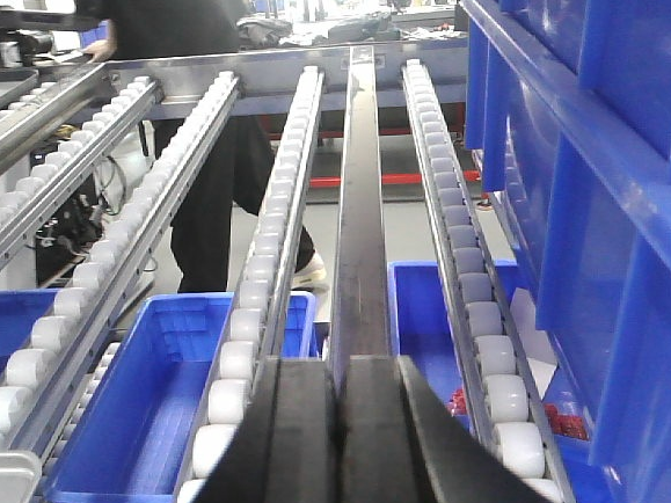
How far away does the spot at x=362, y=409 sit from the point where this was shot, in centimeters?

I'd say 9.6 cm.

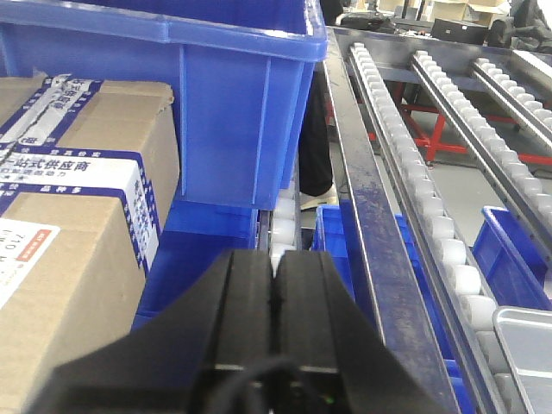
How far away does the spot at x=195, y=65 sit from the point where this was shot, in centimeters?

I'd say 33.2 cm.

